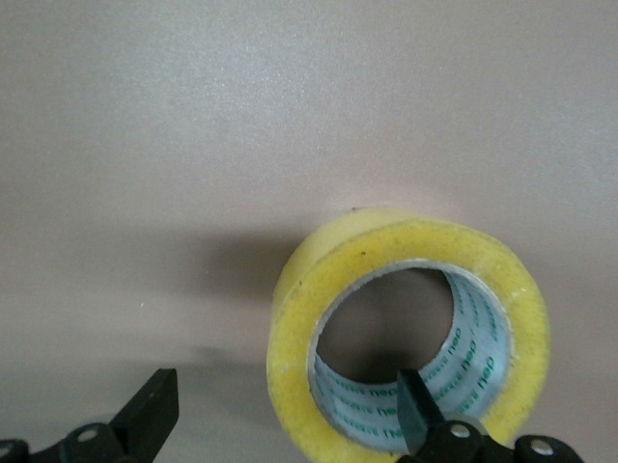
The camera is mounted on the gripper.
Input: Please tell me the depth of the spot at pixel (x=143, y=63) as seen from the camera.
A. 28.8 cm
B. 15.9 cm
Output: B
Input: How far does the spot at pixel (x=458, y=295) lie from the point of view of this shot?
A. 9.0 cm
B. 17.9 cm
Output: B
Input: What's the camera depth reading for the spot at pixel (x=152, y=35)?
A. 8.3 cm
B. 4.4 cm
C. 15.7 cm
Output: C
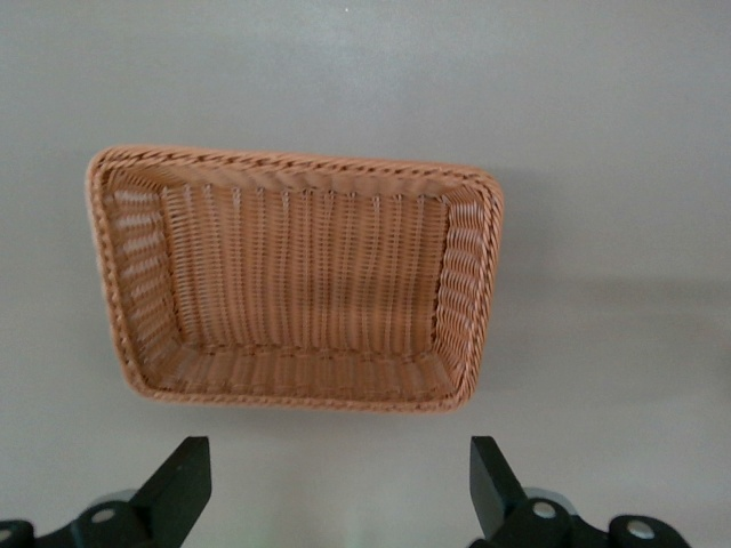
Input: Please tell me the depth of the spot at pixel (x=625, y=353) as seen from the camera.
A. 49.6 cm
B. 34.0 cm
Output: A
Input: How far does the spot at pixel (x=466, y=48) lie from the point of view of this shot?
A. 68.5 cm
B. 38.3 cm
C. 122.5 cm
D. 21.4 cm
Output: B
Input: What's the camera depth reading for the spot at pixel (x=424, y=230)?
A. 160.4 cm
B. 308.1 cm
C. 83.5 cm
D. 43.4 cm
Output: D
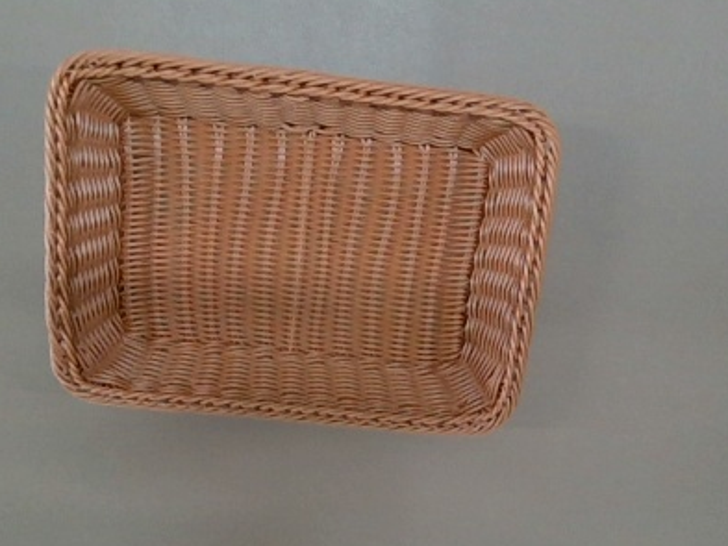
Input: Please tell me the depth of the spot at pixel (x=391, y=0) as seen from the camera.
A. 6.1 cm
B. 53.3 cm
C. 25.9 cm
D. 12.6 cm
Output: B
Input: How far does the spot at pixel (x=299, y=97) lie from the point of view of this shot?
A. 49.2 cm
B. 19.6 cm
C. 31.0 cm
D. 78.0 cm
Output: A
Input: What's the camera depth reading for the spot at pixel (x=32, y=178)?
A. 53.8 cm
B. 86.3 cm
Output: A
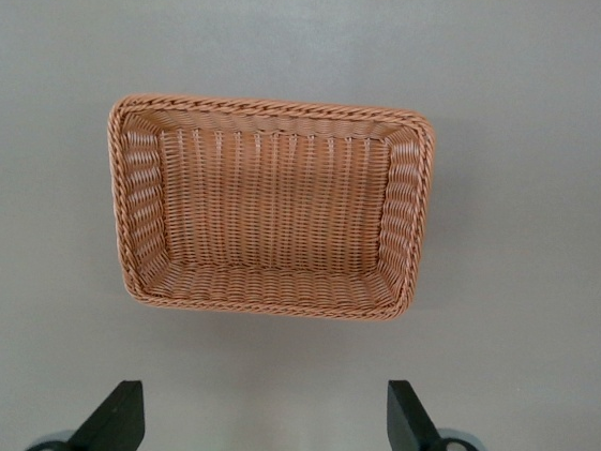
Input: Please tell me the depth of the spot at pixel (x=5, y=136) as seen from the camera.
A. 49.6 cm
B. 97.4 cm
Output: A
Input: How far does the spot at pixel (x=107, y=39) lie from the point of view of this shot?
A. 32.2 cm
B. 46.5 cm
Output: B
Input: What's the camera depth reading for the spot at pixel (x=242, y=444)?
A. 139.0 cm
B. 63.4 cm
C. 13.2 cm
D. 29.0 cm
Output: B
